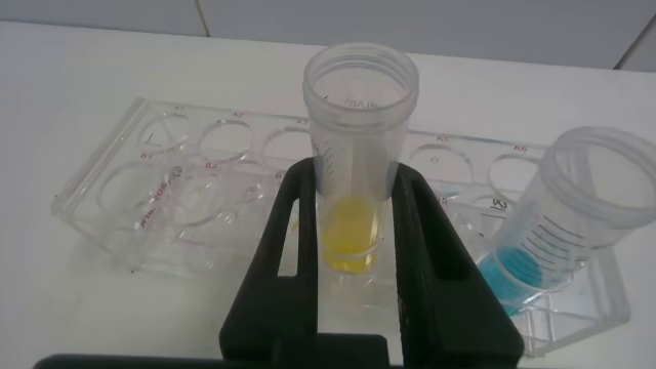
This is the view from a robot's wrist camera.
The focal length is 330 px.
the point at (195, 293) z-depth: 21cm
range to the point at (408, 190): 11cm
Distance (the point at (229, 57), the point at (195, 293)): 24cm
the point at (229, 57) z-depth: 34cm
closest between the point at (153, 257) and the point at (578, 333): The point at (578, 333)
